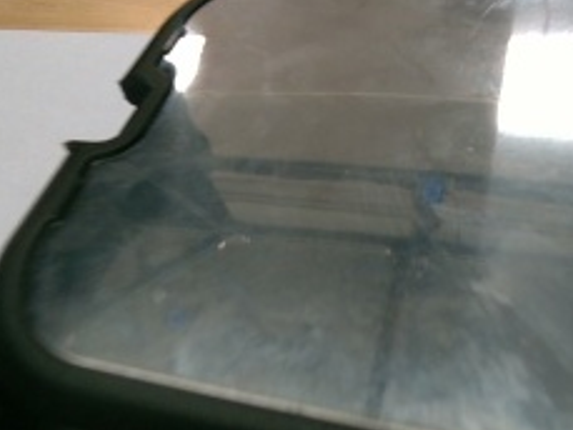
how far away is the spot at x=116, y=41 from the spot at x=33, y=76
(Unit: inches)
Approx. 1.6 inches
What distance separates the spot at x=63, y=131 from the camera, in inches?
Approx. 8.7 inches
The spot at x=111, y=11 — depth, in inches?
Approx. 12.8 inches
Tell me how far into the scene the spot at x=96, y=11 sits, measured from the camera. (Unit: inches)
Approx. 12.9 inches
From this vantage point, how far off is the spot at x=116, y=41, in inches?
Approx. 10.3 inches
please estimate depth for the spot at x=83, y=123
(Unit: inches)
Approx. 8.8 inches
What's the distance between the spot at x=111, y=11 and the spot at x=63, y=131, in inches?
Approx. 5.2 inches
